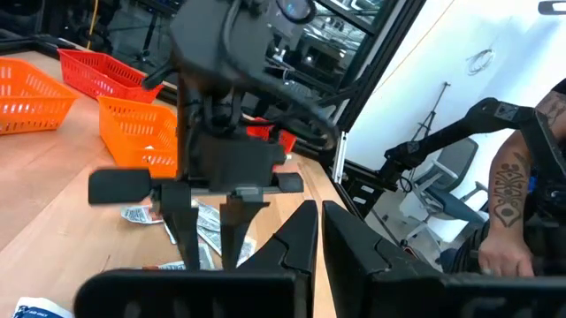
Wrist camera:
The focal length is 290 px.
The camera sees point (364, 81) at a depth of 27.0 in.
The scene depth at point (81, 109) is 19.3 in.
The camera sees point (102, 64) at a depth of 24.2 in.
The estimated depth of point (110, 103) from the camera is 17.0 in.
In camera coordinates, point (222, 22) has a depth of 7.5 in.
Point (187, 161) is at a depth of 9.1 in.
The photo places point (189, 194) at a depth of 9.1 in.
